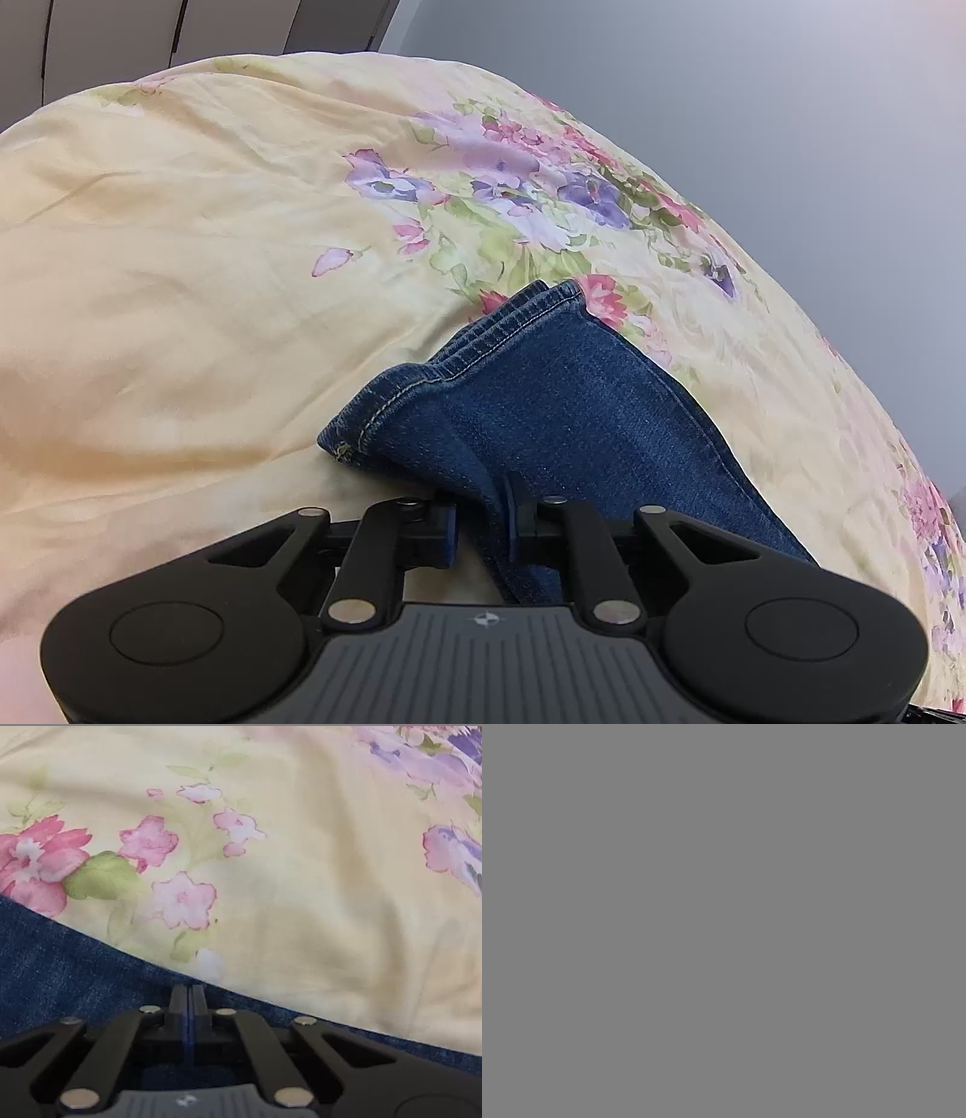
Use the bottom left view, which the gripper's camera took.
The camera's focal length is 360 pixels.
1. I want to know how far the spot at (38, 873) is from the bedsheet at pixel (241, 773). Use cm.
14.0 cm
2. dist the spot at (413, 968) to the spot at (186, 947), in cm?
11.1 cm
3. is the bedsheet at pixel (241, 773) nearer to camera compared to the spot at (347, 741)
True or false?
True
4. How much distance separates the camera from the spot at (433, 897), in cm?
18.5 cm
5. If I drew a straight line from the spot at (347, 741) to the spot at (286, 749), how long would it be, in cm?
6.1 cm
